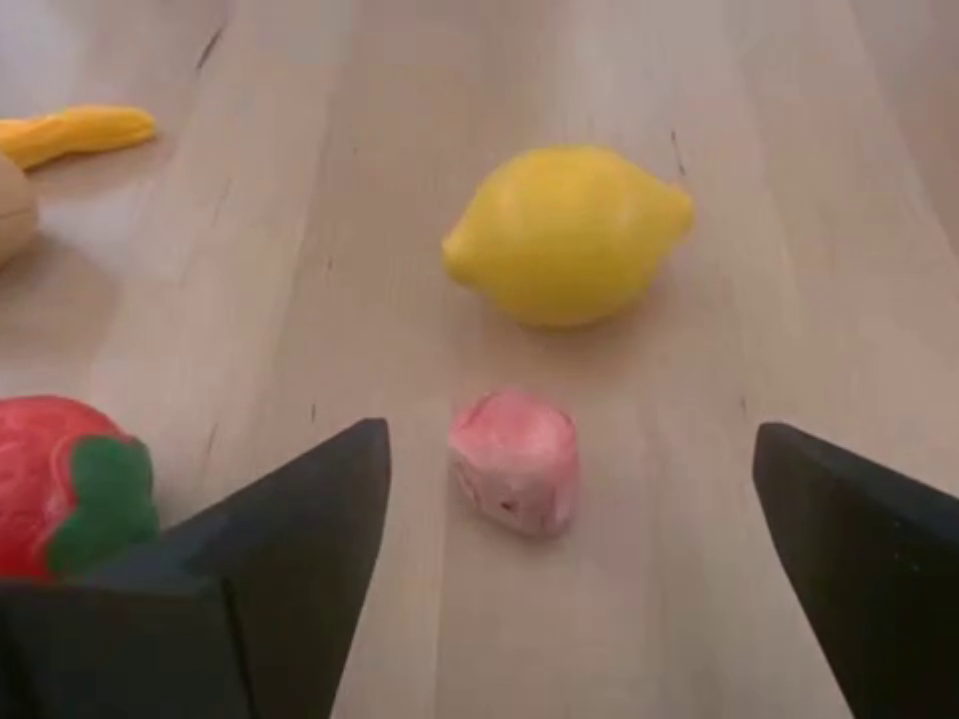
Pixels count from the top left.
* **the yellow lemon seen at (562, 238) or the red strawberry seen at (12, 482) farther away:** the yellow lemon
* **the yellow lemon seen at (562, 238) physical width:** 0.046 m
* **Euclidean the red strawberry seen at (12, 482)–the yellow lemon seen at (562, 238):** 0.113 m
